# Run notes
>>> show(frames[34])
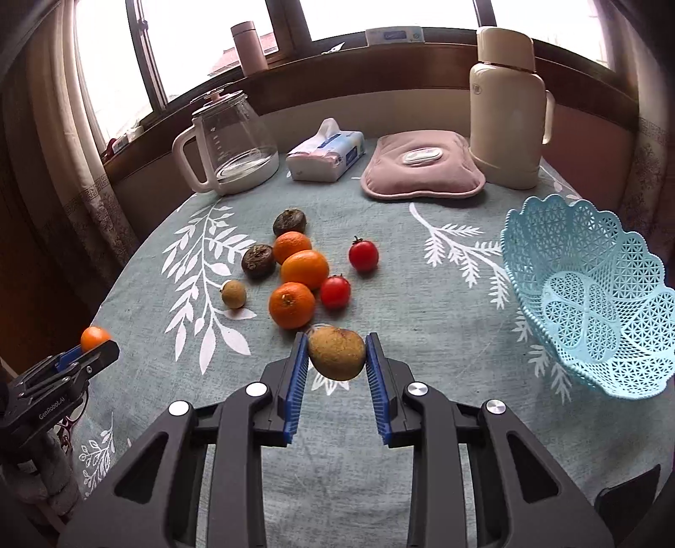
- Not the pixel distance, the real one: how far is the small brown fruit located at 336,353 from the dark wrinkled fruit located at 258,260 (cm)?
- About 18.7 cm, straight-line.
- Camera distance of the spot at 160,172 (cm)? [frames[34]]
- The spot at 160,172 sits about 68.2 cm away.
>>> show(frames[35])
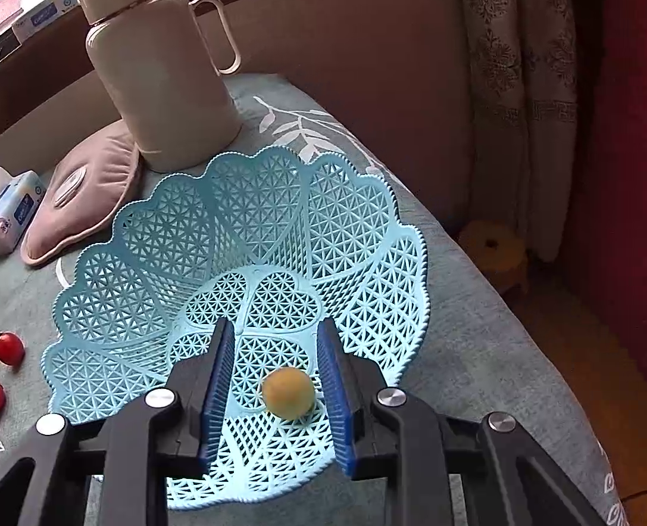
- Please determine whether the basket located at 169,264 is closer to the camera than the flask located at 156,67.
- Yes.
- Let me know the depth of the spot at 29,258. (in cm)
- 31.0 cm or so.
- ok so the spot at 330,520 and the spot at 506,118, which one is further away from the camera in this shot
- Probably the spot at 506,118.
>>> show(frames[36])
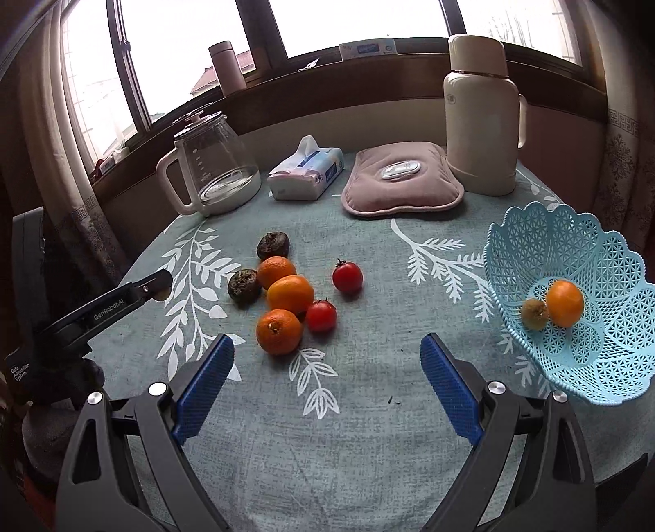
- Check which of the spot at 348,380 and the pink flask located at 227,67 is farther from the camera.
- The pink flask located at 227,67 is farther.
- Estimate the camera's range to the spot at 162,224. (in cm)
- Around 75.9 cm.
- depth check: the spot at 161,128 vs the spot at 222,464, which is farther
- That would be the spot at 161,128.
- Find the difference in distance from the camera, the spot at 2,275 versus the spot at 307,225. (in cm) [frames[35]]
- My estimate is 7.9 cm.
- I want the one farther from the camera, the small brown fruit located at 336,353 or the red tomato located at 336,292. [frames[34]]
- The red tomato is farther.
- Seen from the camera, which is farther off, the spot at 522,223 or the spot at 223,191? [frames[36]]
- The spot at 223,191, it's more distant.
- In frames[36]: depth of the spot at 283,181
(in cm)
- Approximately 39.9 cm.
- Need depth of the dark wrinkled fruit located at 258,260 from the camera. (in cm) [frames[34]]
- About 26.8 cm.
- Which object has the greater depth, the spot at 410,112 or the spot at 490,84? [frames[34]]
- I'd go with the spot at 410,112.
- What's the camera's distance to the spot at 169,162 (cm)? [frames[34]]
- It's roughly 65.5 cm from the lens.
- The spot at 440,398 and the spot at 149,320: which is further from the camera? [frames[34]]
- My answer is the spot at 149,320.
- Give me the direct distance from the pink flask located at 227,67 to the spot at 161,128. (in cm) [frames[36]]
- Close to 37.7 cm.
